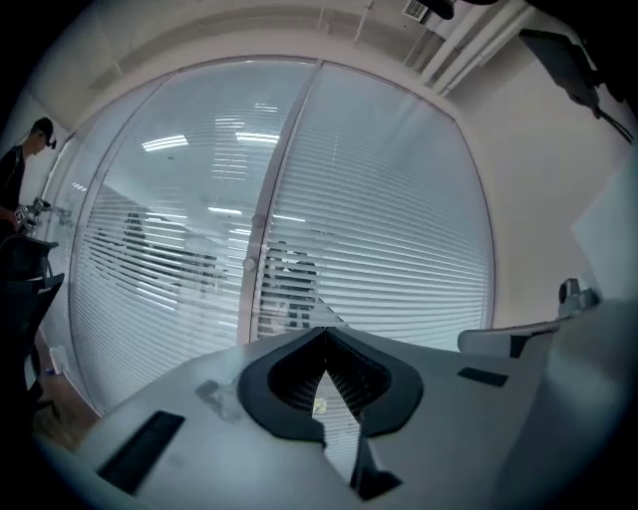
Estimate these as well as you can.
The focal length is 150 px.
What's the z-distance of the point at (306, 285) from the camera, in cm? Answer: ~36.6 cm
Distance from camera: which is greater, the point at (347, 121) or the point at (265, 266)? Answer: the point at (347, 121)
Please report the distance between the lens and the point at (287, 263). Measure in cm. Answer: ~36.6 cm
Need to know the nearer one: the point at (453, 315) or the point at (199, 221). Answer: the point at (199, 221)
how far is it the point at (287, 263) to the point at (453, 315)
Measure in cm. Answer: ~62.1 cm
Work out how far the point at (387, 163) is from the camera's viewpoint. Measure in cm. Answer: ~47.5 cm
